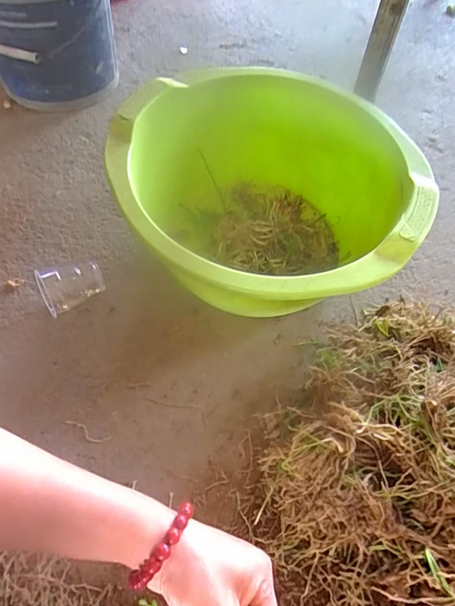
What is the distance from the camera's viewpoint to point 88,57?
735 mm

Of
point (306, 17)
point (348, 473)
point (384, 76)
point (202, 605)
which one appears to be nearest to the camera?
point (202, 605)

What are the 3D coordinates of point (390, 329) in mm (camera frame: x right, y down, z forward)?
(215, 35, 530)

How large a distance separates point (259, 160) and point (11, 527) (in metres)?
0.607

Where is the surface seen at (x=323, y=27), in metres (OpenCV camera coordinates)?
(0.249, -0.713, 1.036)

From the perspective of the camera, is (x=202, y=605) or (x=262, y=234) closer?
(x=202, y=605)

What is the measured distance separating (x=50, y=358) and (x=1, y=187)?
0.336 meters

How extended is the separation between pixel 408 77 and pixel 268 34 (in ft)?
1.159

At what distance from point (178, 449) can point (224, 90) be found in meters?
0.499

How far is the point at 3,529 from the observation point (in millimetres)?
245

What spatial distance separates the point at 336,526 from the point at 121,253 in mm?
461

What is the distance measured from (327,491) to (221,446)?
14.0cm

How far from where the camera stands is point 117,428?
479mm

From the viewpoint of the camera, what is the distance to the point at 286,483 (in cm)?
43.2

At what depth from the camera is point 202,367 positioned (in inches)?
20.83

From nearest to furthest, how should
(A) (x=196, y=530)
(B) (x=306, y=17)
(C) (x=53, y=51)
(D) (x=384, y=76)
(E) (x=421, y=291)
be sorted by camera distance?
1. (A) (x=196, y=530)
2. (E) (x=421, y=291)
3. (C) (x=53, y=51)
4. (D) (x=384, y=76)
5. (B) (x=306, y=17)

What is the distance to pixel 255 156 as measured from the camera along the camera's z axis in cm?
67.5

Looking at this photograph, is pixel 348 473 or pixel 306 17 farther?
pixel 306 17

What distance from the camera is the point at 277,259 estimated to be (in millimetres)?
554

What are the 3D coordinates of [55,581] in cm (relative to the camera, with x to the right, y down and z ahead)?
(-16.6, 27.0, 38.8)

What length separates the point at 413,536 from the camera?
331mm

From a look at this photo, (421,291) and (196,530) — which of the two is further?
(421,291)

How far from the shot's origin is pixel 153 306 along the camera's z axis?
577 mm
